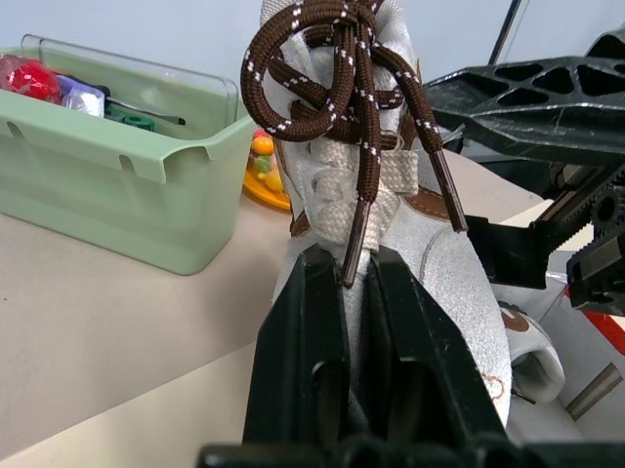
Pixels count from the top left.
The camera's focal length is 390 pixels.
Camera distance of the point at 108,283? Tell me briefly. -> Roughly 0.330 metres from the viewpoint.
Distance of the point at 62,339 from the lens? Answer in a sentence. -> It's 0.276 metres away.
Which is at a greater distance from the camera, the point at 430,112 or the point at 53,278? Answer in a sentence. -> My answer is the point at 53,278.
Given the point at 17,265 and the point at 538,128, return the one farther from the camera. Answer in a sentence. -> The more distant is the point at 17,265.
